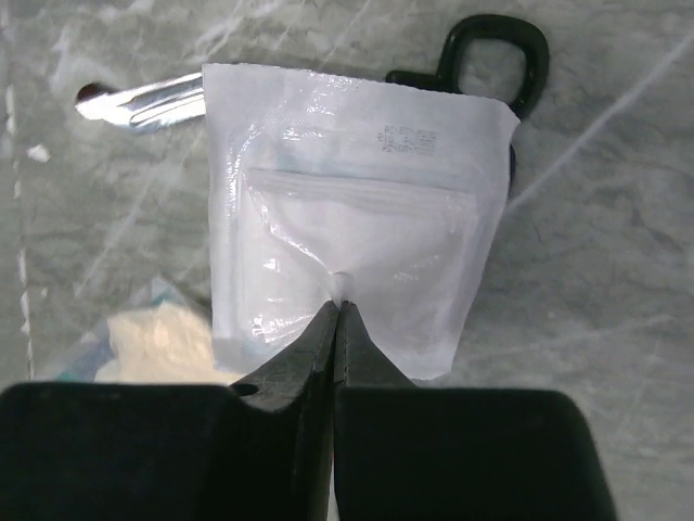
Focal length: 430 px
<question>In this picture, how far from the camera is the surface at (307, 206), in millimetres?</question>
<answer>134</answer>
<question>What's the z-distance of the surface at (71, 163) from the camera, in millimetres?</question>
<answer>150</answer>
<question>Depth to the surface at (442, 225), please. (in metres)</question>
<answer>0.137</answer>
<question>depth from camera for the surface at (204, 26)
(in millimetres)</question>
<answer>128</answer>
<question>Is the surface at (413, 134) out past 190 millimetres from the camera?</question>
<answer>no</answer>
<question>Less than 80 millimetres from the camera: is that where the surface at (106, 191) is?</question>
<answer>no</answer>
